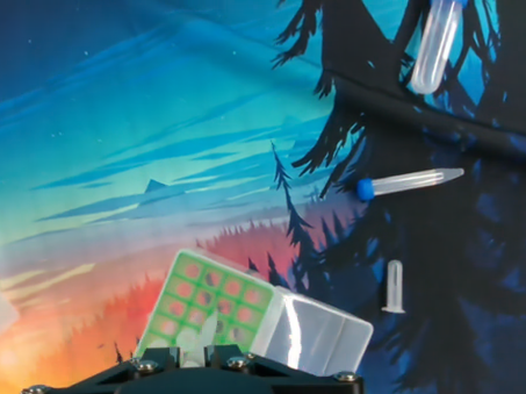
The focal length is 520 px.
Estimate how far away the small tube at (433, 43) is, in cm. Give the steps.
True span ≈ 2.9 cm
Opposite edges: (421, 40), (450, 49)
Span in pixels = √((450 − 421)² + (49 − 40)²) = 30 px
Depth = focal length × true span / span in pixels = 520 × 2.9 / 30 = 50.3 cm
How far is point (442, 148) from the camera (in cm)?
54.3
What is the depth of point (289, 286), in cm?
55.4
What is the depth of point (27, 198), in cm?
57.2
